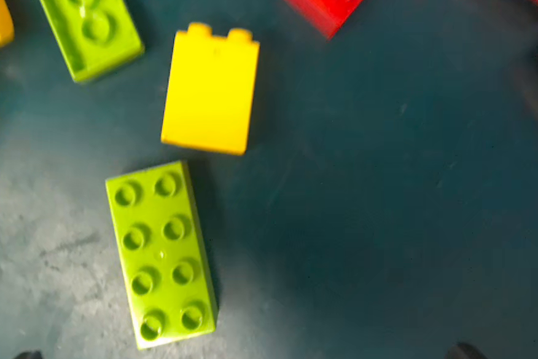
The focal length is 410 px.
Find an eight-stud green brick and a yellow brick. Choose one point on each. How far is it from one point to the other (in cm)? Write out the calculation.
Eight-stud green brick: at (160, 252), depth ≈ 16.3 cm
Yellow brick: at (209, 89), depth ≈ 15.6 cm
Offset across the image ≈ 6.2 cm
Depth offset = 16.3 - 15.6 = 0.7 cm
Straight-line distance = sqrt(offset across the image^2 + depth offset^2) = sqrt(6.2^2 + 0.7^2) = 6.2 cm
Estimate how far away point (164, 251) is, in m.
0.163
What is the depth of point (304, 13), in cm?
18.4
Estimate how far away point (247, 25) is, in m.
0.188
